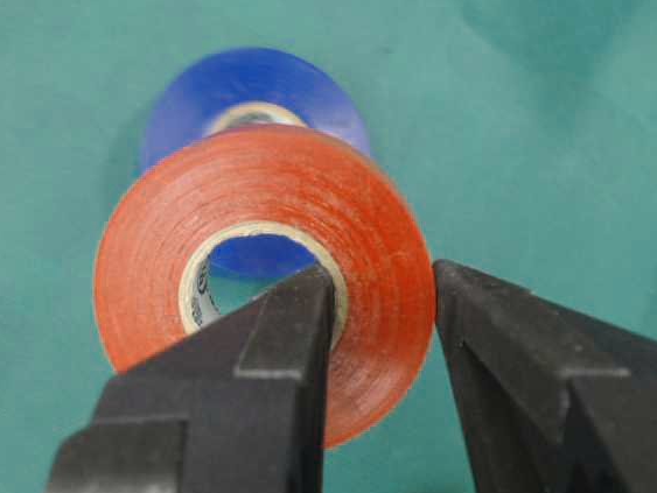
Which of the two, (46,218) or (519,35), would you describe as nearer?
(46,218)

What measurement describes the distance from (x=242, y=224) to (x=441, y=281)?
1.61 inches

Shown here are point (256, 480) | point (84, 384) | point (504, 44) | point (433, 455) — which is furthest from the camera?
point (504, 44)

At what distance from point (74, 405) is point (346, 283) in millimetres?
115

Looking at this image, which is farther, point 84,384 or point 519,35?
point 519,35

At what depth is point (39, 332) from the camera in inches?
8.84

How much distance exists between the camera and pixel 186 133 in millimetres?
230

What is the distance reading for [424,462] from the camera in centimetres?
25.9

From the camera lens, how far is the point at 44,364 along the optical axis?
22.4 centimetres

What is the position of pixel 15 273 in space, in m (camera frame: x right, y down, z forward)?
(-0.094, 0.008, 0.225)

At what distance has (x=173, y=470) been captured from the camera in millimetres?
68

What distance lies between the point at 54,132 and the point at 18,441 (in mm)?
94

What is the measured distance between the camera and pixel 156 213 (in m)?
0.148

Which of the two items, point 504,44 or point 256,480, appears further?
point 504,44

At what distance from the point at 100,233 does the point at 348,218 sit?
0.114 metres

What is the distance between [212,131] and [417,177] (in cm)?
8.0

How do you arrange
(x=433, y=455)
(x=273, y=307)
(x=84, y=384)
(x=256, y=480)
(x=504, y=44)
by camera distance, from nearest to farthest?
(x=256, y=480), (x=273, y=307), (x=84, y=384), (x=433, y=455), (x=504, y=44)

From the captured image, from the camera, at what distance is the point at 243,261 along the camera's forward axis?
0.229 meters

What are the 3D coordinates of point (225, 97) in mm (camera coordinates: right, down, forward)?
(-32, -46, 235)

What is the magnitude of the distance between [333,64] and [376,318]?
0.464 feet

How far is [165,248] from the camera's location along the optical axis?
150mm

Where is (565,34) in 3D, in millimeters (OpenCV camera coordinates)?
(95, -85, 306)

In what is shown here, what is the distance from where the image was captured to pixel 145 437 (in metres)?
0.073
